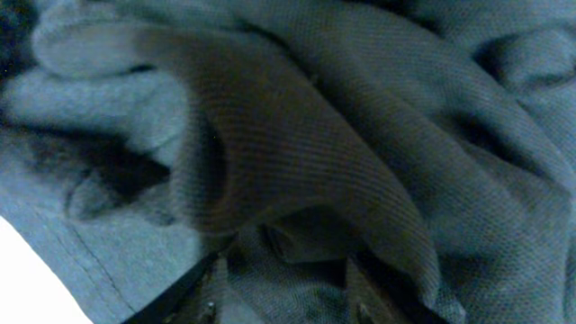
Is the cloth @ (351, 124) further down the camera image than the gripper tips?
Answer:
No.
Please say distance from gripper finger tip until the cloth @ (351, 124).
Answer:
2.0 inches.
